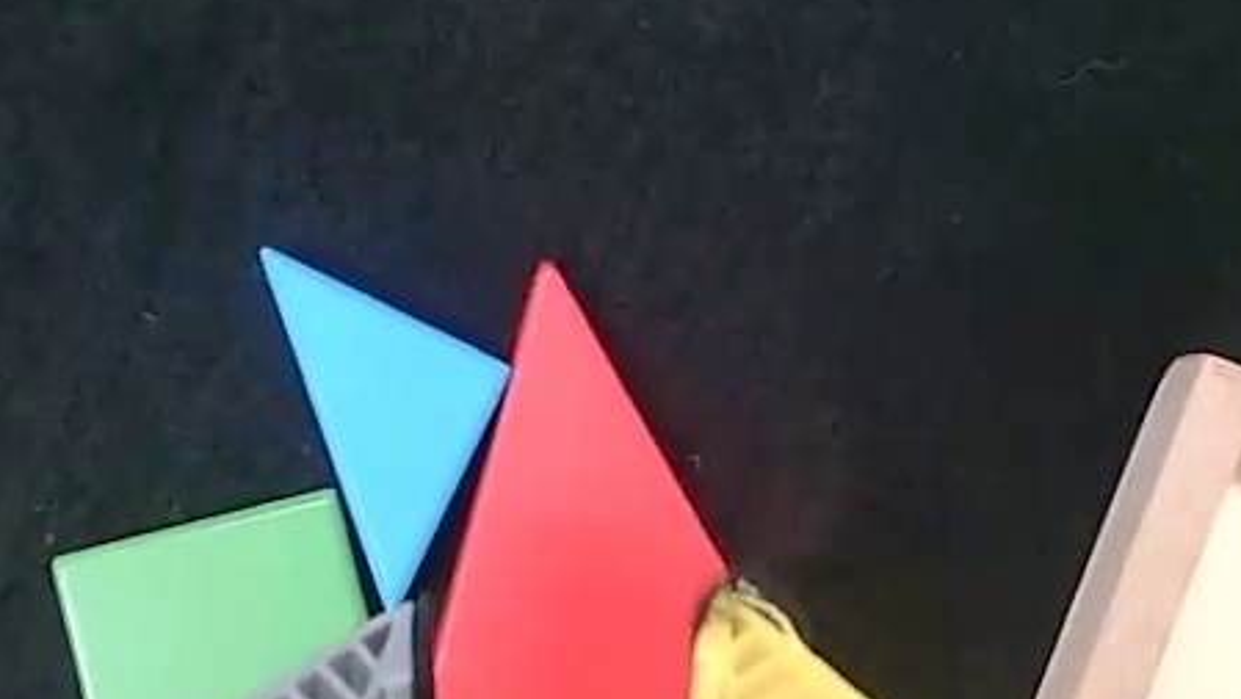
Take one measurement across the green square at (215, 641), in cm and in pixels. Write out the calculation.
Real size: about 3.5 cm
Endpoints: (79, 677), (362, 604)
Size in the image = sqrt((362 - 79)^2 + (677 - 604)^2) = 292 px
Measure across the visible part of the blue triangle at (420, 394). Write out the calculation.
Real size: about 2.4 cm
Endpoints: (320, 429), (505, 365)
Size in the image = sqrt((505 - 320)^2 + (429 - 365)^2) = 196 px
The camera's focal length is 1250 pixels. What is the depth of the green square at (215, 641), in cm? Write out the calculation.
Depth = focal length * real size / size in the image = 1250 * 3.5 / 292 = 15.0 cm
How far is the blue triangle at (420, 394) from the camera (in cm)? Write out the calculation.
Depth = focal length * real size / size in the image = 1250 * 2.4 / 196 = 15.3 cm
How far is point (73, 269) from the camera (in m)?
0.159
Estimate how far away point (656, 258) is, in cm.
16.6
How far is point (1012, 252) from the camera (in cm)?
16.9
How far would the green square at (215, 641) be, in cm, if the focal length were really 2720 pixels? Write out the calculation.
Depth = focal length * real size / size in the image = 2720 * 3.5 / 292 = 32.6 cm
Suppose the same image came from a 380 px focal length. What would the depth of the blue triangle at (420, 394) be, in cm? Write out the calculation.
Depth = focal length * real size / size in the image = 380 * 2.4 / 196 = 4.7 cm
